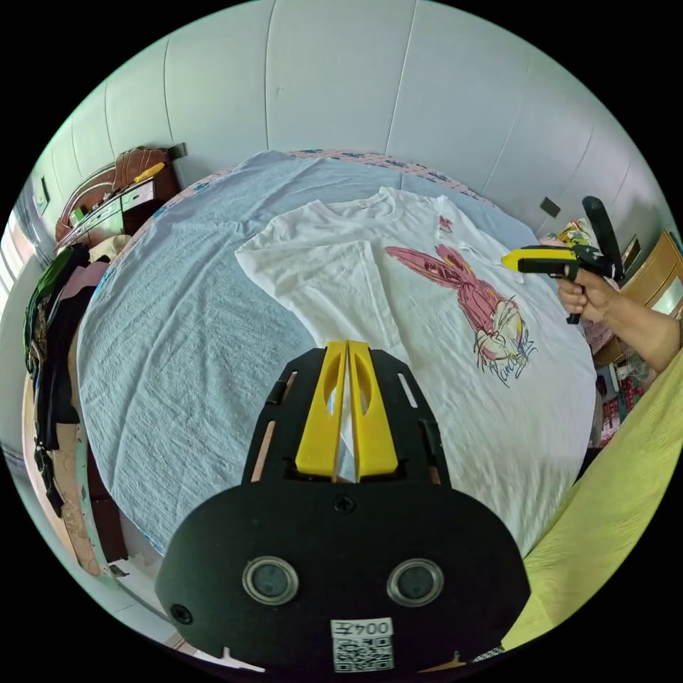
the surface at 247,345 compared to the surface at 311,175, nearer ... the surface at 247,345
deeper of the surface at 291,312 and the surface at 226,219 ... the surface at 226,219
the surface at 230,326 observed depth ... 272 millimetres
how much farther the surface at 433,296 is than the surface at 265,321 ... 47 millimetres
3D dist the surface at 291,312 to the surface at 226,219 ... 365 millimetres
